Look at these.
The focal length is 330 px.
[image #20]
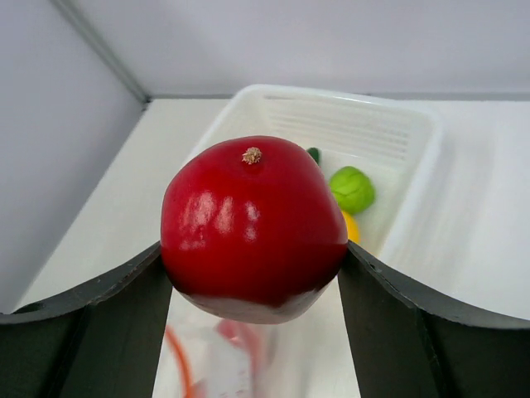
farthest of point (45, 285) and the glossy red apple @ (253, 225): point (45, 285)
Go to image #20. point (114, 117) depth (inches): 34
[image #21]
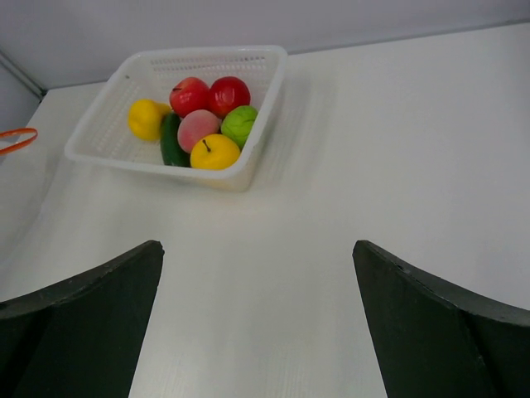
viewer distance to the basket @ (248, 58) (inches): 22
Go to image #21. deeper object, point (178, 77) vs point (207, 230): point (178, 77)
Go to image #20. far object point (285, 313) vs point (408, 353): point (285, 313)
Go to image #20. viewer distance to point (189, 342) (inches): 19
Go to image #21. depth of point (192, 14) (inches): 26
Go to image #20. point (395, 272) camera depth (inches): 4
